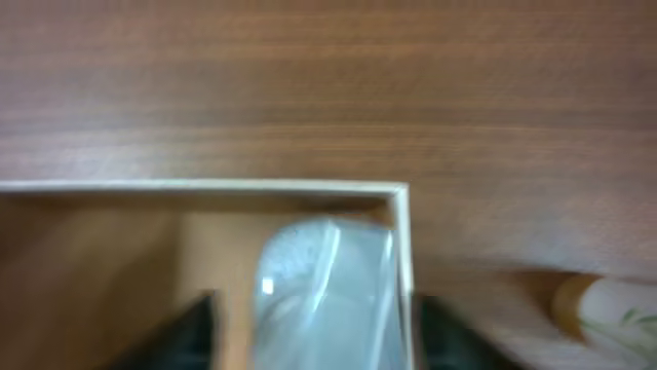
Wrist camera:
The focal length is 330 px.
Taking depth into account, what's the distance between pixel (189,216) and pixel (184,155)? In m, please. -> 0.045m
Please tell me the depth of pixel (189,216) as seen from the camera. In m, please. -> 0.233m
what is distance of pixel (44,86) to the camera
In m, please. -> 0.254m
What is the distance between the camera and pixel (156,318)? In m, please. -> 0.222m
distance from camera to pixel (184,155)? In m, please. -> 0.243m
depth of pixel (400,136)
In m, please. -> 0.244m
distance camera pixel (345,47)
In m, please. -> 0.257m
